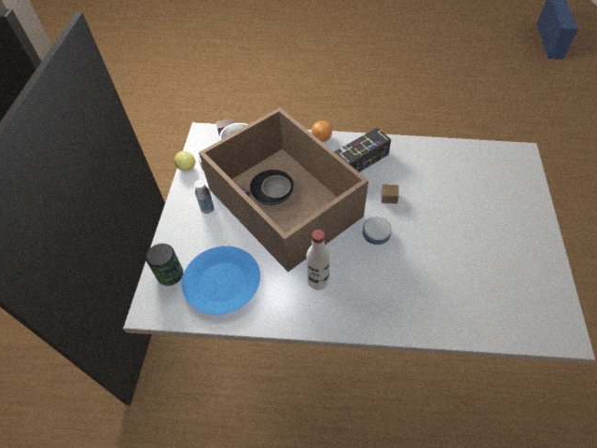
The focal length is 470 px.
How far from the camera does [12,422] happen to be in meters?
1.89

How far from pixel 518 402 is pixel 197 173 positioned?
1537 mm

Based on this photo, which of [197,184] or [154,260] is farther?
[197,184]

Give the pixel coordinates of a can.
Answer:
[164,264]

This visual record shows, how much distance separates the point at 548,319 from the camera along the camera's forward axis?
3.985 ft

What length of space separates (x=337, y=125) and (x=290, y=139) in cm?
134.9

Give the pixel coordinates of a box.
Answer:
(366,149)

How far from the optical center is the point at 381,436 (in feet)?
5.88

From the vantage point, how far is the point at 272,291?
129.7 centimetres

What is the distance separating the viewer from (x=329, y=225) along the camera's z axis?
4.310 ft

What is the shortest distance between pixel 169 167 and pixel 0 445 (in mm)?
1457

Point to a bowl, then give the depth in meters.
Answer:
(276, 187), 1.499 meters

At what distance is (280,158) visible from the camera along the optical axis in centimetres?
158.2

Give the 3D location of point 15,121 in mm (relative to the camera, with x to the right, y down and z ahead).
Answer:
(-670, -243, 1158)

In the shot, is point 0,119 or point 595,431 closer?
point 595,431

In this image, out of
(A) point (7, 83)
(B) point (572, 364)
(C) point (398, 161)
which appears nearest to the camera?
(C) point (398, 161)

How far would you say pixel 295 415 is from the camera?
1854 mm

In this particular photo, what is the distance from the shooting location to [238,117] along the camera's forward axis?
2.87 meters

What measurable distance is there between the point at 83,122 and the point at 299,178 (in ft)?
2.20

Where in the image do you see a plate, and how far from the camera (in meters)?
(220, 280), 1.319 meters

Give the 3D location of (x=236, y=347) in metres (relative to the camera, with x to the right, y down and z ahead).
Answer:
(-0.265, 0.529, 2.027)
